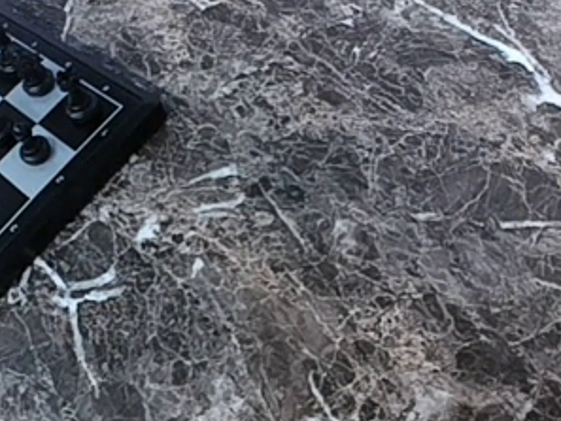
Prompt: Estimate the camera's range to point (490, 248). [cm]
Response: 27 centimeters

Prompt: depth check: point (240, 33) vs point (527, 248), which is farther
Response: point (240, 33)

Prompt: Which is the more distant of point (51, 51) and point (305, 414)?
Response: point (51, 51)

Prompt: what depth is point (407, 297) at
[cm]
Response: 27 centimeters

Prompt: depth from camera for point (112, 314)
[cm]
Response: 27 centimeters

